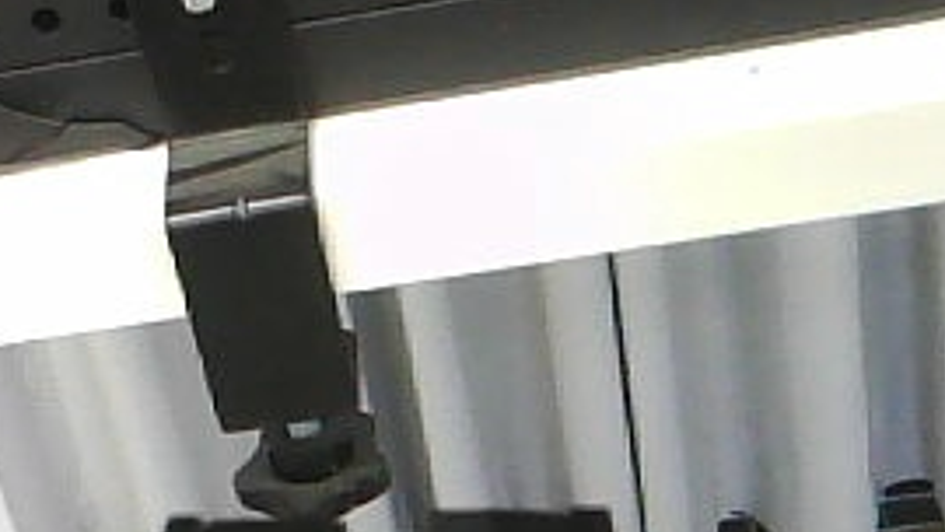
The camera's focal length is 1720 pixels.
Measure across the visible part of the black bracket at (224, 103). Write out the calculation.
True size ≈ 2.9 cm
Endpoints: (168, 117), (301, 85)
Size in pixels = √((301 - 168)² + (117 - 85)²) = 137 px
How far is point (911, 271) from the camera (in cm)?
127.0
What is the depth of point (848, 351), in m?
1.25
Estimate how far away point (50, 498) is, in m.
0.79
